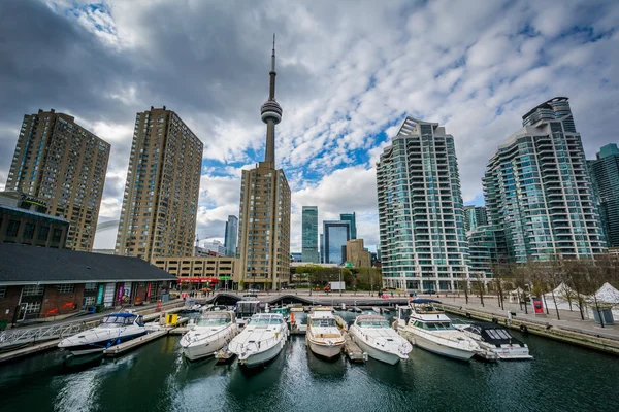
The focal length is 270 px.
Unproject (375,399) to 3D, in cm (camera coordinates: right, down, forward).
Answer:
(393, 1160, 1611)

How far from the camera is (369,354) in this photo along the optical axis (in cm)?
2267

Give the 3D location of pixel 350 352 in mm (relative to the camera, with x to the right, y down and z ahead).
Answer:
(3431, 12377, 22625)

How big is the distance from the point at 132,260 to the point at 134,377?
37812 millimetres

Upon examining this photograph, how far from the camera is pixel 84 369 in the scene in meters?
20.0

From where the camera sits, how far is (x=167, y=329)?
31594mm

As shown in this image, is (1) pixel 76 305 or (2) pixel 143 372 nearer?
(2) pixel 143 372

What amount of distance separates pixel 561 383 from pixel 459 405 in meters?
8.64

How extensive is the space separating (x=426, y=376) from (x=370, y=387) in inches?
192

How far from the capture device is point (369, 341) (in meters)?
22.3

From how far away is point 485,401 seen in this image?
1597 cm

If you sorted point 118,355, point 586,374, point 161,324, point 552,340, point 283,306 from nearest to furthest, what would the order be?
point 586,374
point 118,355
point 552,340
point 161,324
point 283,306

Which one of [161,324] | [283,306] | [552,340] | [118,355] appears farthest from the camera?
[283,306]

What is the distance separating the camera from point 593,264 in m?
63.8

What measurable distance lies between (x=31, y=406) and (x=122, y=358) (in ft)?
28.2

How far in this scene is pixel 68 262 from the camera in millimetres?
34781

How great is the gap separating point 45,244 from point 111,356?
150 ft

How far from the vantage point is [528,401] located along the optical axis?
626 inches

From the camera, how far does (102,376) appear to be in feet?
62.3

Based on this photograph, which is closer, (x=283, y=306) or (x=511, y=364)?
(x=511, y=364)

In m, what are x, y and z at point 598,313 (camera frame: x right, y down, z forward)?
(31.97, 11.91, 29.69)

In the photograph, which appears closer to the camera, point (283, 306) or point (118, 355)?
point (118, 355)

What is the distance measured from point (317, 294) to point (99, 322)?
56.0 meters
